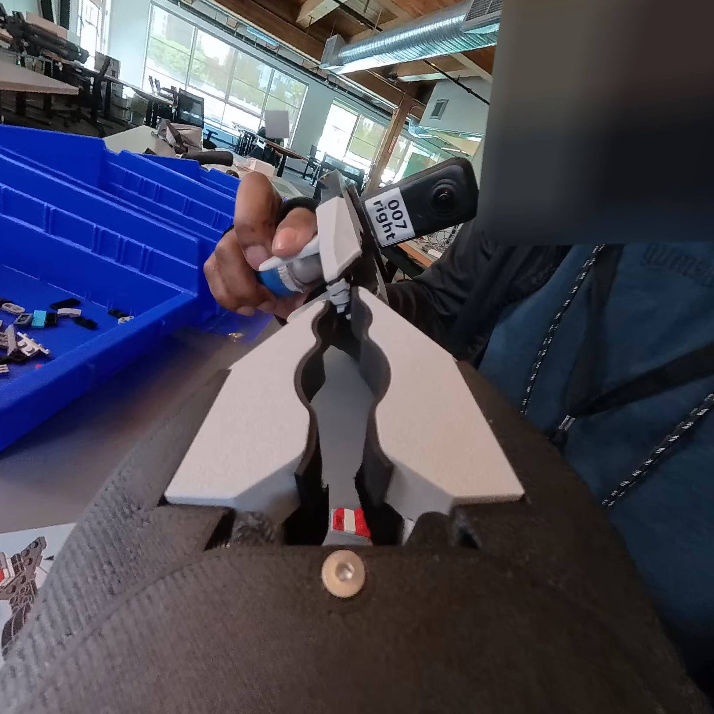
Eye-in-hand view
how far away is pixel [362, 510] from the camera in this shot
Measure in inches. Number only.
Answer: 10.4
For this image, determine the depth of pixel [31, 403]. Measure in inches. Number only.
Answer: 7.2
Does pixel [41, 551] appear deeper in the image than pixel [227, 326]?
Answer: no
